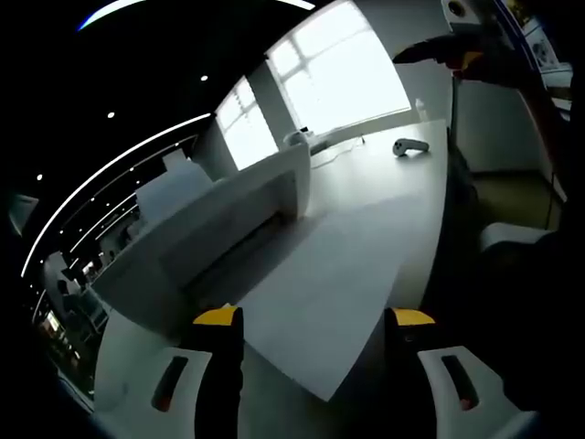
line length the spot at pixel (252,153) to the spot at pixel (418,306) (metres): 4.05
camera-to-spot at pixel (399,101) distance (metres): 1.65
Euclidean distance the spot at pixel (250,86) to the spot at pixel (350,87) (metres): 1.81
